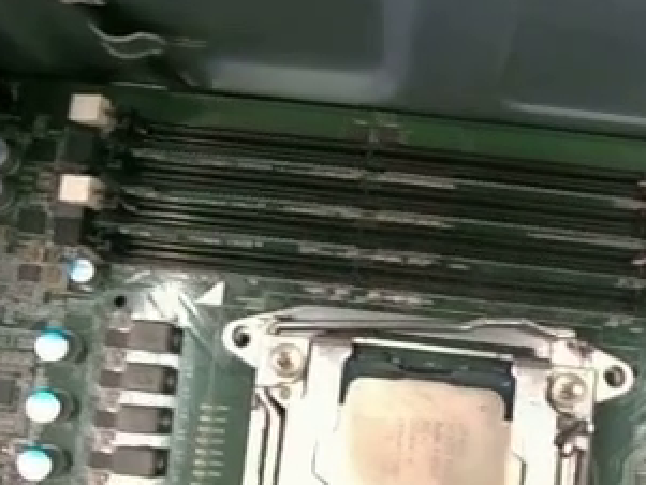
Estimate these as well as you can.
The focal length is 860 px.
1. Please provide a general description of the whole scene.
The image shows a close view of a green computer circuit board, with a processor seated in a metal socket frame at the bottom. Several long, dark memory slots run across the board above the processor, and small electronic components line the left side. A smooth, dark panel is visible along the top.
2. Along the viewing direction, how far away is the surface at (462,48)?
19 cm.
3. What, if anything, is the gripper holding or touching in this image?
No gripper is visible in the image, so nothing can be seen being held or touched by one.
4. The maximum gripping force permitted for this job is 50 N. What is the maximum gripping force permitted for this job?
50 N
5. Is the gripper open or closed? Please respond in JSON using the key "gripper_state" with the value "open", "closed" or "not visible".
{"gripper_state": "not visible"}
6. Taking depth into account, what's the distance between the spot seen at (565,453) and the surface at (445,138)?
9 cm.
